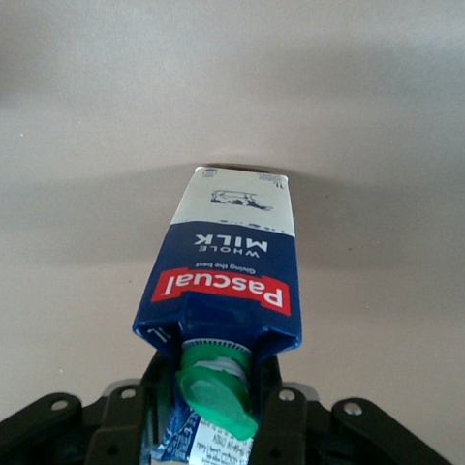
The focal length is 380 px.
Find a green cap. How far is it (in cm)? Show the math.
Position in the image: (216, 394)
Opposite edges: (183, 397), (247, 388)
Size in the image = √((247 − 183)² + (397 − 388)²) = 65 px
True size ≈ 2.4 cm
Depth = focal length × true size / size in the image = 380 × 2.4 / 65 = 14.0 cm
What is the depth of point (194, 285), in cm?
15.1
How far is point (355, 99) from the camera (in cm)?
29.6
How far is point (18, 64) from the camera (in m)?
0.29
